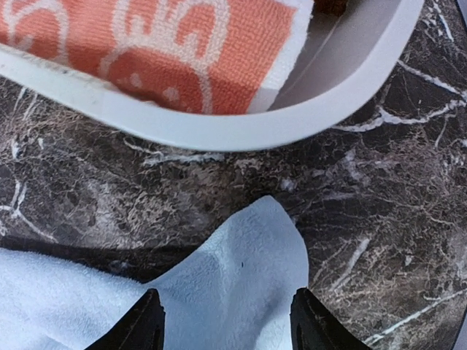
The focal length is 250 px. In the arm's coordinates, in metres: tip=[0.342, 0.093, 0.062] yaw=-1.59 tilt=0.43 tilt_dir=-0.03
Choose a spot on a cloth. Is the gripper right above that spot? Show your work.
Cloth: pixel (228, 295)
Spot straight below the gripper: (227, 269)
Error right in the picture ≈ 0.000 m
Error up in the picture ≈ -0.015 m
Picture right, in the arm's axes = (cos(yaw), sin(yaw)) = (cos(-1.59), sin(-1.59)) = (-0.019, -1.000)
Picture up, in the arm's axes = (-sin(yaw), cos(yaw)) = (1.000, -0.019)
Move = error right × picture right + error up × picture up = 0.000 × (-0.019, -1.000) + (-0.015) × (1.000, -0.019) = (-0.015, 0.000) m
Target = tip + move = (0.342, 0.093) + (-0.015, 0.000) = (0.327, 0.093) m
Distance to move = √((-0.015)² + 0.000²) = 0.015 m
Lined up (within 0.02 m)? 0.015 < 0.02, so yes
